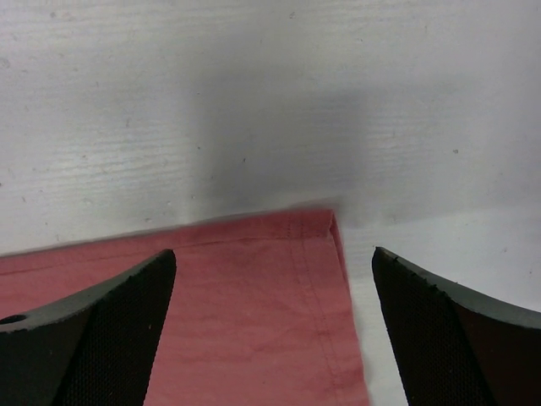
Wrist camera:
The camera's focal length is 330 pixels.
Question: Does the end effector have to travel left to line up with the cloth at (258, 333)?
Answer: yep

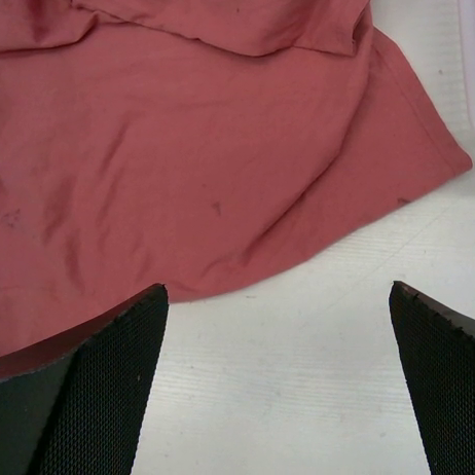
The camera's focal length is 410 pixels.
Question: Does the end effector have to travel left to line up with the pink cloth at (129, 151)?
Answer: yep

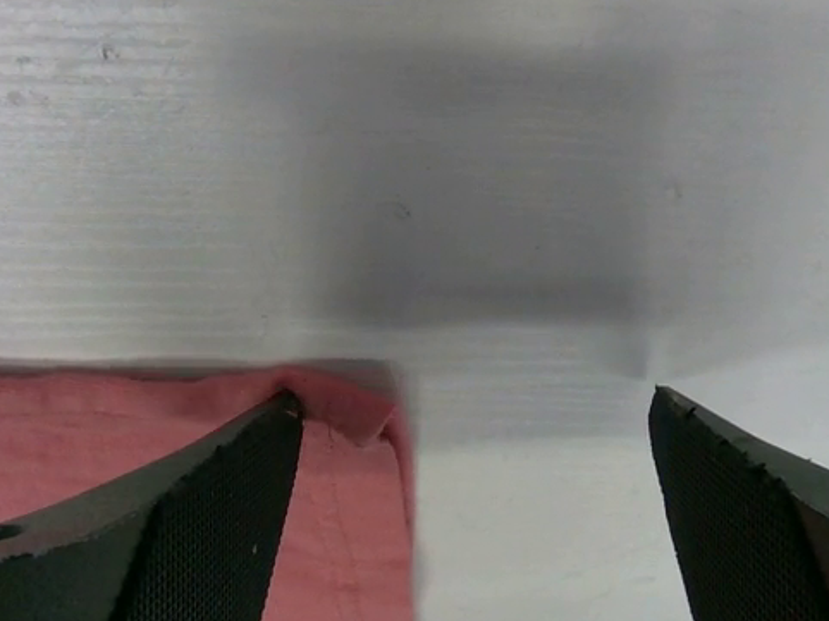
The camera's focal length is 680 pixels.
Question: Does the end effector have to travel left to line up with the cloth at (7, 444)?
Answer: yep

